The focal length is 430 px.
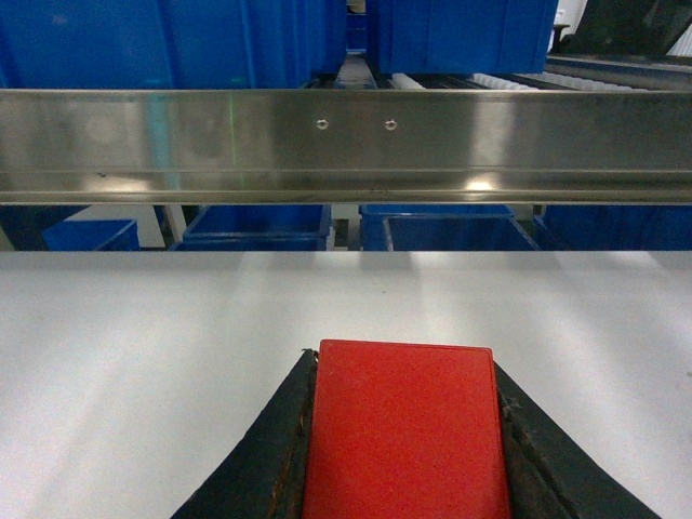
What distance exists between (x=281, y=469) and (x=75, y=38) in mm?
408

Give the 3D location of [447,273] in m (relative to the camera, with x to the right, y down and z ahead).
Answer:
(0.097, 0.003, 0.457)

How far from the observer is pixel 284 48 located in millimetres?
355

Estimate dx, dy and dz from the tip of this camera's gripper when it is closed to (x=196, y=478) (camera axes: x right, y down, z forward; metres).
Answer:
(-0.113, 0.114, 0.183)

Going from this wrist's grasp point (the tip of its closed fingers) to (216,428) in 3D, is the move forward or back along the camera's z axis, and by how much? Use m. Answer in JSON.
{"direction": "forward", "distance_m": 0.213}

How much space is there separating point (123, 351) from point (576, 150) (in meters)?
0.430

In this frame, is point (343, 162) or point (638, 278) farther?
point (638, 278)

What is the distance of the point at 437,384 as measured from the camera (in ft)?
0.267

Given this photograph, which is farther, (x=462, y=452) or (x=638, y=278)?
(x=638, y=278)

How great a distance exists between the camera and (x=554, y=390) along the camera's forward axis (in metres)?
0.341

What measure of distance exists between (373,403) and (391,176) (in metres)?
0.331

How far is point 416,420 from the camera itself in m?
0.078

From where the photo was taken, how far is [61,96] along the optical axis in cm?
34.3

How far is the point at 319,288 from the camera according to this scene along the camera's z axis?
0.436 meters

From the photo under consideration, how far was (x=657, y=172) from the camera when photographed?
393 mm

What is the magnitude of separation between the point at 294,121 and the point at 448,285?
0.217 m

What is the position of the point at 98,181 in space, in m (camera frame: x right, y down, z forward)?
(-0.228, -0.079, 0.385)

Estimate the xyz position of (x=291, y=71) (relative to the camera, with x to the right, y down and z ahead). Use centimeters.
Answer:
(-5.4, -17.0, 37.0)

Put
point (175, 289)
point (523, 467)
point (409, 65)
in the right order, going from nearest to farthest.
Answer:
1. point (523, 467)
2. point (175, 289)
3. point (409, 65)

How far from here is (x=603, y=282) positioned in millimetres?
447

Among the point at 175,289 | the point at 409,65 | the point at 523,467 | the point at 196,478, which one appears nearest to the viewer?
the point at 523,467

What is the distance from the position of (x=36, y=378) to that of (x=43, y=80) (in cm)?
24.7

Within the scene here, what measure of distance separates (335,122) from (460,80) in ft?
1.806

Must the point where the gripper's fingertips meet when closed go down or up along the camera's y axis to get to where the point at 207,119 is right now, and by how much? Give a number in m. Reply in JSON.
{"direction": "up", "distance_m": 0.146}

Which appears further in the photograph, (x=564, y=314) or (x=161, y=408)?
(x=564, y=314)

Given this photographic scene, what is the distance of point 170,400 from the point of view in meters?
0.333

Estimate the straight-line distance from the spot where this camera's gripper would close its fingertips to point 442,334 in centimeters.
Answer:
29.8
